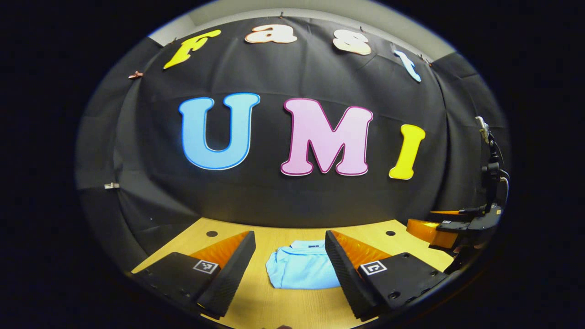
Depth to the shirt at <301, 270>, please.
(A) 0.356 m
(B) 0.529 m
(A)
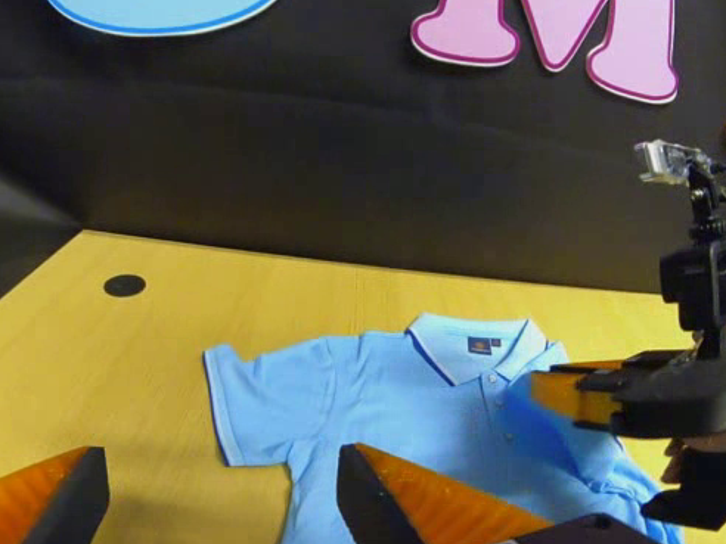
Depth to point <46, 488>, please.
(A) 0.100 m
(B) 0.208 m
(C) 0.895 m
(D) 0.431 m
(A)
